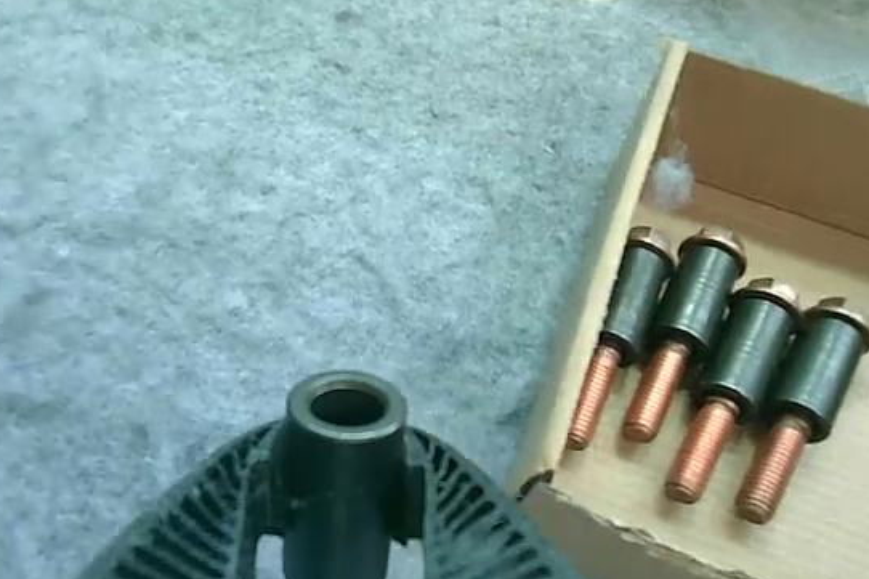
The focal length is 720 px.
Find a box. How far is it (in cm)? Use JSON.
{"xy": [780, 130], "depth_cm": 23.1}
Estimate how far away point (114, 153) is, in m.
0.250
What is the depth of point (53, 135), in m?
0.252
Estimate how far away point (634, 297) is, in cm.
20.9
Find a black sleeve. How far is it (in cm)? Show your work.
Pixel: (343, 473)
Opposite edges: (273, 489), (408, 489)
Span in pixels = 408 − 273 = 135 px
True span ≈ 2.2 cm
Depth = focal length × true span / span in pixels = 720 × 2.2 / 135 = 11.7 cm
